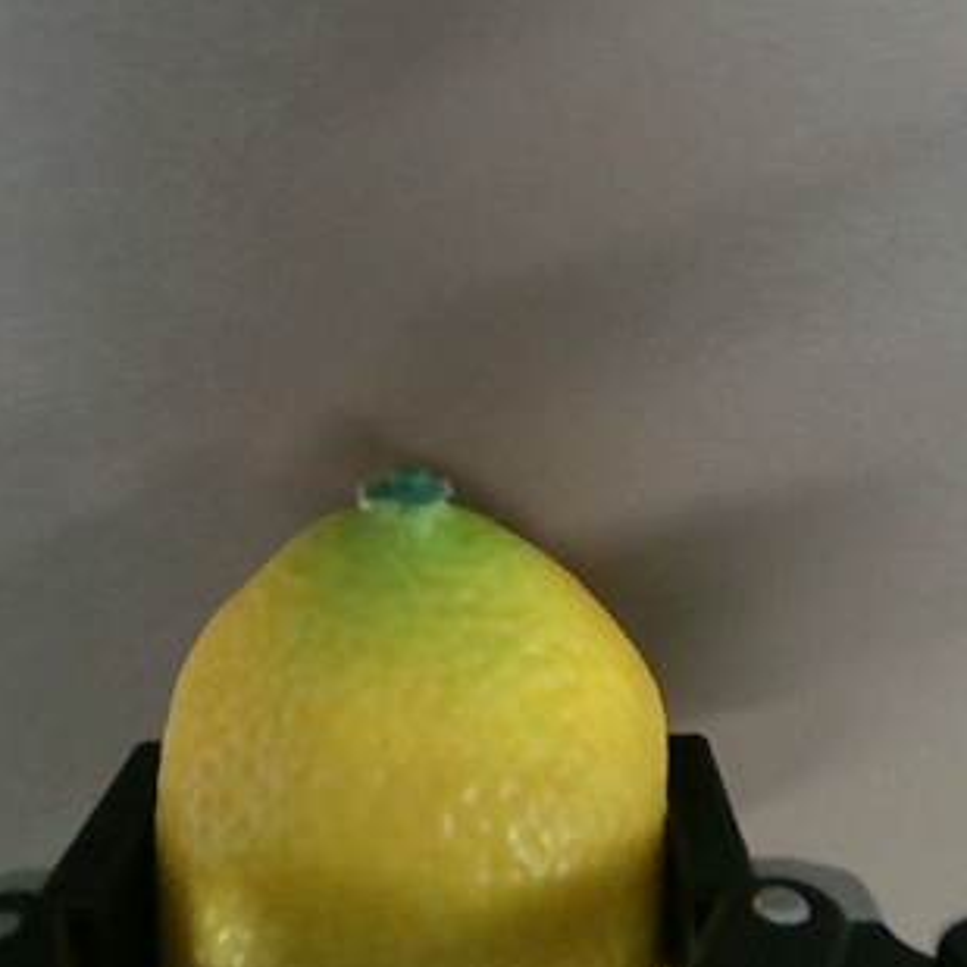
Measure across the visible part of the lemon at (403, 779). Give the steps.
Real size ≈ 5.5 cm
Opposite edges: (161, 779), (665, 779)
Size in the image = 665 - 161 = 504 px
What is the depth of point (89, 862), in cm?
12.5
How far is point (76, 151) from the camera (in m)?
0.137
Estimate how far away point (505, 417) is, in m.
0.155
